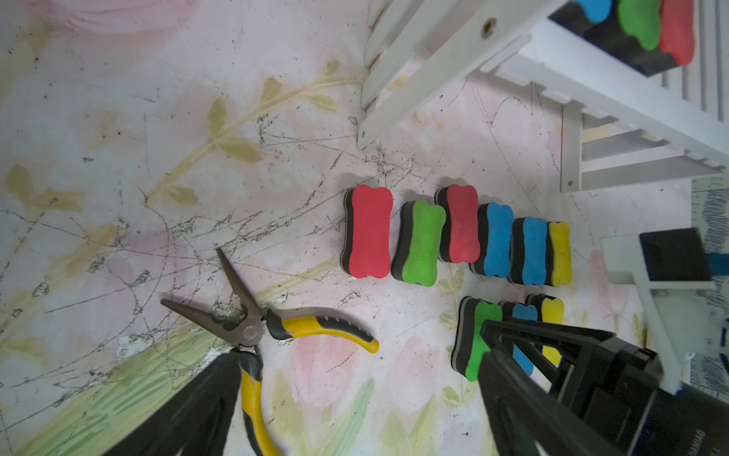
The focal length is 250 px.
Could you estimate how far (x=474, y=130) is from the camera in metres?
0.282

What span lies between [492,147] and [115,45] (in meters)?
0.338

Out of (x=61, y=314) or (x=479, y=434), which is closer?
(x=61, y=314)

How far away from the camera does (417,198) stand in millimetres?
253

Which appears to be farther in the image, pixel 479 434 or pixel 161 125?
pixel 479 434

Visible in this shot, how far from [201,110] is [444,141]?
219 millimetres

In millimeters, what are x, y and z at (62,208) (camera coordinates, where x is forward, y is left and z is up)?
(156, 182, 8)

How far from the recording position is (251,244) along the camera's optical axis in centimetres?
19.5

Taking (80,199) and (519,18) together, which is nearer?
(519,18)

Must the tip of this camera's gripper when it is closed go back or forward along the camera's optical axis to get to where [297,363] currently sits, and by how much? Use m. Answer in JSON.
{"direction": "forward", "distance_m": 0.110}

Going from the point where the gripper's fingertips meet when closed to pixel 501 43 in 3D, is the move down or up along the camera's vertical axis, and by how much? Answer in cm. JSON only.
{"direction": "up", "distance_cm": 11.5}

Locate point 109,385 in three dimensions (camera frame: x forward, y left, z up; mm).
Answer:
(162, 159, -97)

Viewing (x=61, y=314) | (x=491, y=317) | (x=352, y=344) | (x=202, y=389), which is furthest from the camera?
(x=491, y=317)

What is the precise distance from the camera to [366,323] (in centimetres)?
22.8

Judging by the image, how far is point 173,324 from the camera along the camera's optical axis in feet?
0.575

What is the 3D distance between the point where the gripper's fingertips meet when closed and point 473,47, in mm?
130

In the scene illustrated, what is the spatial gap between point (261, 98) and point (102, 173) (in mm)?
113

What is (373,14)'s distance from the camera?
0.230 m

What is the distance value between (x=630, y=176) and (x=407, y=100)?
28.8 cm

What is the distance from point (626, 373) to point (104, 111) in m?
0.353

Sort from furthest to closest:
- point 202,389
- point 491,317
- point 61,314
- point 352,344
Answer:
point 491,317, point 352,344, point 61,314, point 202,389

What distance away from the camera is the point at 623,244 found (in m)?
0.175

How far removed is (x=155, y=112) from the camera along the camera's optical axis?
17.5cm

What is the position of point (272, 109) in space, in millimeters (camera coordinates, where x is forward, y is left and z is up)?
(204, 69, 84)

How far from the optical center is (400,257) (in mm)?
230

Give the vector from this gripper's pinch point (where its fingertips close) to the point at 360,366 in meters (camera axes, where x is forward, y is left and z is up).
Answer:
(0.130, -0.001, -0.068)

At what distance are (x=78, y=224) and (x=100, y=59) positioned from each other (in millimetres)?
100
